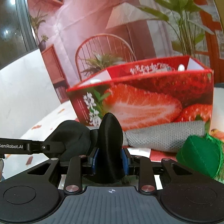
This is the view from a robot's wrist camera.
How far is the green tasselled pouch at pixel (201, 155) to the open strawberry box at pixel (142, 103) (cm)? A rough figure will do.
approx 13 cm

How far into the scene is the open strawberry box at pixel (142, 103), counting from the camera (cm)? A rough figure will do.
Estimated at 22 cm.

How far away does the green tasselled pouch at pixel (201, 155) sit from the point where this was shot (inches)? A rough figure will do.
Around 5 in.

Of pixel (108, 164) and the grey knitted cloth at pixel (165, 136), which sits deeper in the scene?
The grey knitted cloth at pixel (165, 136) is the more distant one.

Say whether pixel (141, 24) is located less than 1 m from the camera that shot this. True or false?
True

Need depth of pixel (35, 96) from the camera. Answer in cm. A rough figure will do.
109 cm from the camera.

